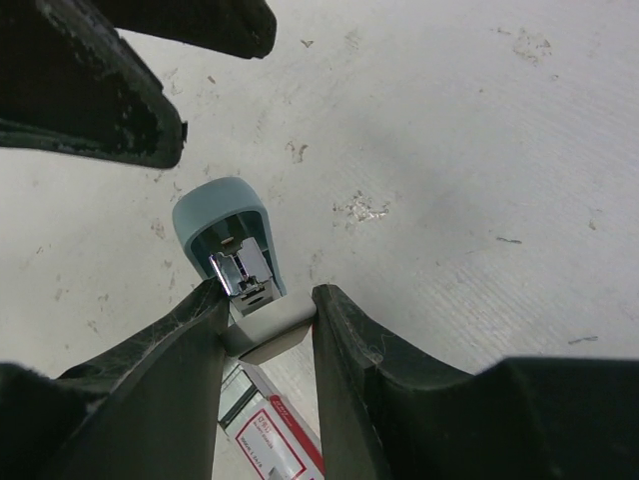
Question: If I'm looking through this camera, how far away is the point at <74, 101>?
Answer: 3 inches

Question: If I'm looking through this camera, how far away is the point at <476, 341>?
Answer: 10 inches

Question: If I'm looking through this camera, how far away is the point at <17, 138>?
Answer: 3 inches

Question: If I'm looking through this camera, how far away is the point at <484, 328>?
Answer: 10 inches

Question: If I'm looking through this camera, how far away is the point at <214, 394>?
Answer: 5 inches

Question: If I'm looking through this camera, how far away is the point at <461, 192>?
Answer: 11 inches

